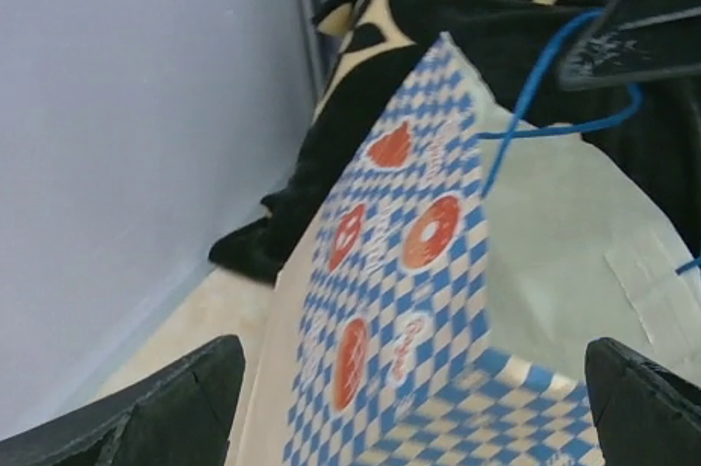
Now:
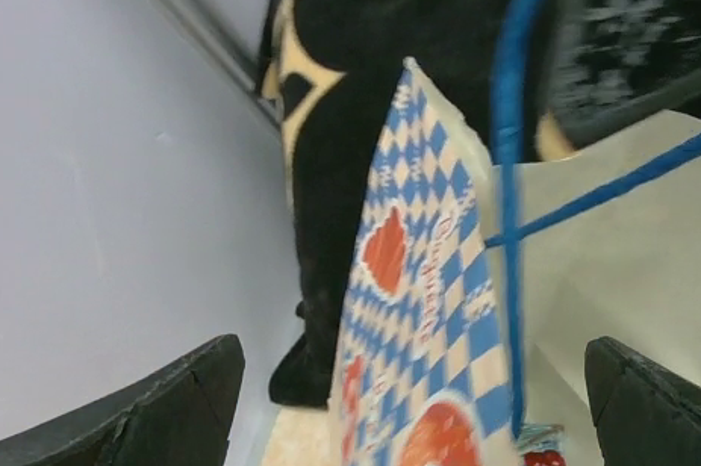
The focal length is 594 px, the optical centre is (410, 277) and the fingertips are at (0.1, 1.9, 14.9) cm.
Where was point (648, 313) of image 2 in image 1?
[537, 272]
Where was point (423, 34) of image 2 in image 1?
[482, 45]
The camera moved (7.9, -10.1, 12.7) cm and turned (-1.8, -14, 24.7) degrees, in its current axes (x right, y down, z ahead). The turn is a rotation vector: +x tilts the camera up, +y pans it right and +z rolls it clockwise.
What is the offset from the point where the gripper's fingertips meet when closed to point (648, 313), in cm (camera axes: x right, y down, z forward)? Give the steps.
Same point in image 1: (537, 272)
Lens distortion: small
Without the rotation = (537, 272) rotated by (1.8, 14, -24.7) degrees = (677, 163)
Disparity in y = 163 - 313 = -150 px
Pixels from centre = 163 - 277 = -114 px
Depth = (focal length * move down - pixels from centre * move ahead) / disparity = (594 * (-10.1) - (-114) * 12.7) / (-150) = (-5999.4 - (-1447.8)) / (-150) = -4551.6 / (-150) = 30.3 cm
Right of the camera = (x - centre x) * depth / focal length = (648 - 410) * 30.3 / 594 = 12.1 cm
Down from the camera = (y - centre y) * depth / focal length = (313 - 277) * 30.3 / 594 = 1.8 cm
From the fingertips = (right, down, depth) - fingertips = (12.1, 1.8, 30.3) - (0.1, 1.9, 14.9) = (12.0, -0.1, 15.4) cm
Between the fingers? no
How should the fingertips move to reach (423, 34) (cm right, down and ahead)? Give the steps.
Same point in image 1: (482, 45)
Lens distortion: small
Without the rotation = (482, 45) rotated by (1.8, 14, -24.7) degrees = (517, -27)
Disparity in x = 517 - 423 = 94 px
Pixels from centre = 517 - 410 = 107 px
Depth = (focal length * move right - pixels from centre * move ahead) / disparity = (594 * 7.9 - 107 * 12.7) / 94 = (4692.6 - 1358.9) / 94 = 3333.7 / 94 = 35.5 cm
Right of the camera ~ 0.8 cm
Down from the camera ~ -14.7 cm
From the fingertips = (right, down, depth) - fingertips = (0.8, -14.7, 35.5) - (0.1, 1.9, 14.9) = (0.7, -16.6, 20.6) cm
Between the fingers? no
